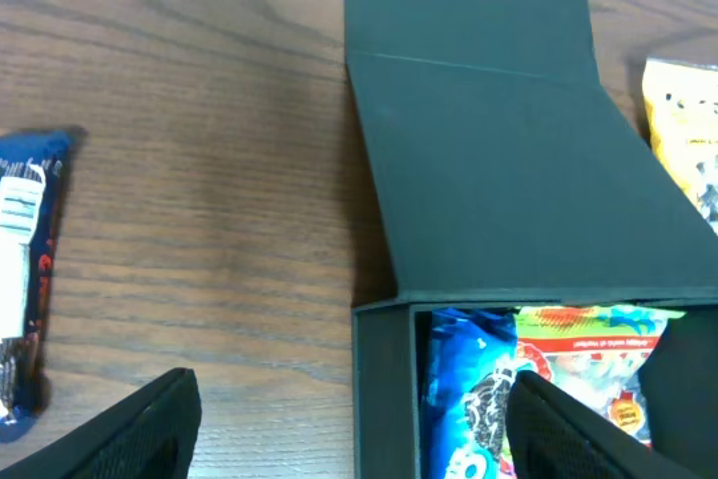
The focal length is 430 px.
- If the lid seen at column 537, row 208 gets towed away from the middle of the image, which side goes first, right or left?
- Right.
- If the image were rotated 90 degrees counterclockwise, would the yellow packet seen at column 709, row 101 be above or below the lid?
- Above.
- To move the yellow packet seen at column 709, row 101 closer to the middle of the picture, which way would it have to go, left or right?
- Left.
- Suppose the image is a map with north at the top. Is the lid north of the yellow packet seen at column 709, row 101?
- No.
